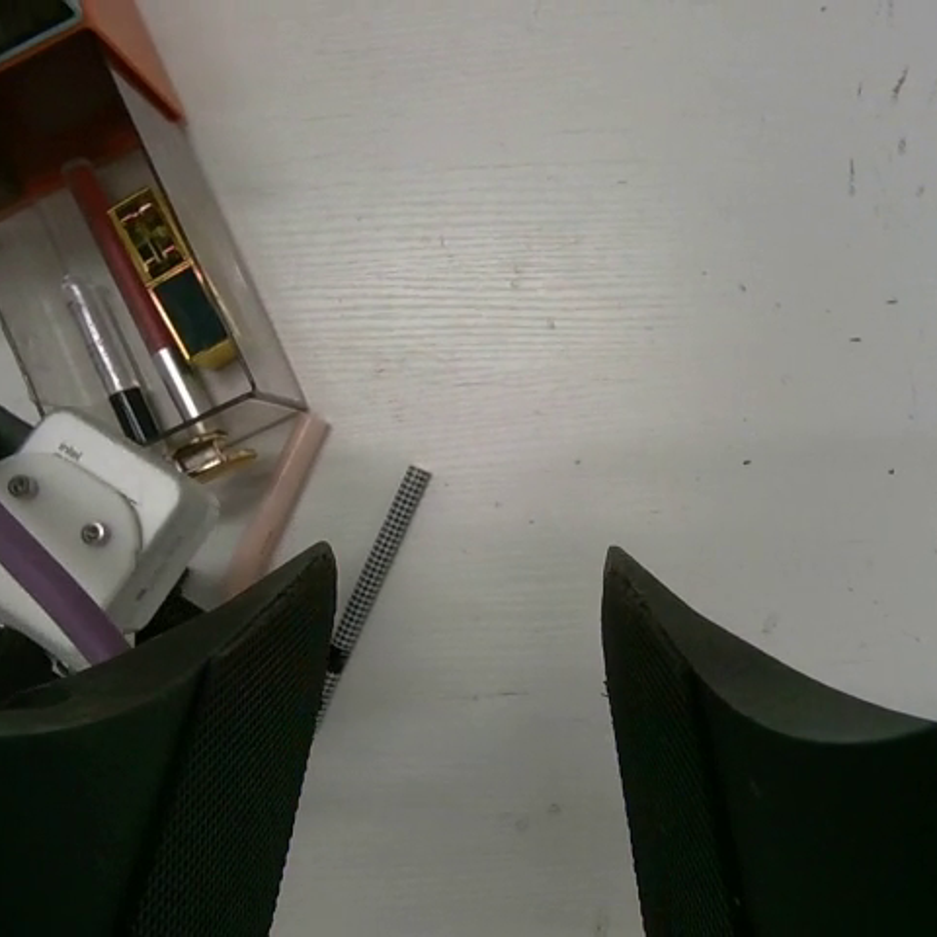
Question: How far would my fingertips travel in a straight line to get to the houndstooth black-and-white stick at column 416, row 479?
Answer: Roughly 17.9 cm.

